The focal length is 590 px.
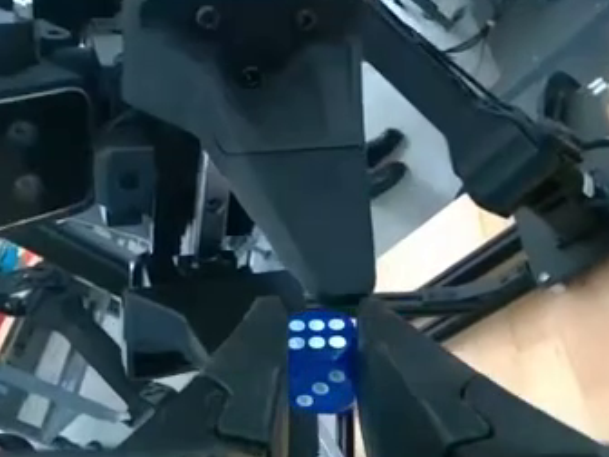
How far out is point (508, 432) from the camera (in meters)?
0.062

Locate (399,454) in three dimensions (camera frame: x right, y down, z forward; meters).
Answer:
(0.012, 0.030, 0.078)

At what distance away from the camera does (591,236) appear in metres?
0.546

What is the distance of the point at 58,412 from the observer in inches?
132.50

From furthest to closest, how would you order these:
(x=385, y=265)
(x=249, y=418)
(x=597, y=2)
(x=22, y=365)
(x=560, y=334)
(x=22, y=365) → (x=597, y=2) → (x=385, y=265) → (x=560, y=334) → (x=249, y=418)

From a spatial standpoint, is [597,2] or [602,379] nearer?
[602,379]

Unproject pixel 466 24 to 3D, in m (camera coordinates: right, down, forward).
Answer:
(0.624, -0.790, 2.304)

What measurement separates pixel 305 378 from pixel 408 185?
239.5 centimetres

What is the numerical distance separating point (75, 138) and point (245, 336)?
110mm

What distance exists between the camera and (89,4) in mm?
164

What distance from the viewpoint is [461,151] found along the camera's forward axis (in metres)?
0.511

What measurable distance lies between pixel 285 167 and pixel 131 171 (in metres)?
0.064

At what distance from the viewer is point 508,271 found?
608 millimetres

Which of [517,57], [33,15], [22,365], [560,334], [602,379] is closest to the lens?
[33,15]

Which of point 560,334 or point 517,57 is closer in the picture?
point 560,334

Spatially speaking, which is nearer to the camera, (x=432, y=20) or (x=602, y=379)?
(x=602, y=379)

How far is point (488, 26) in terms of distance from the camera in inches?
84.69

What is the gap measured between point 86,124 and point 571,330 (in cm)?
49.5

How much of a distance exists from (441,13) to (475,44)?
0.435 meters

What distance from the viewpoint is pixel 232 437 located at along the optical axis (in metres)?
0.059

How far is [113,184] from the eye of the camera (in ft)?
0.603

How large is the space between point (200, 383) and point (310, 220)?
76 millimetres

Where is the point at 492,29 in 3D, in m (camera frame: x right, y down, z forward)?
(0.668, -0.710, 2.133)
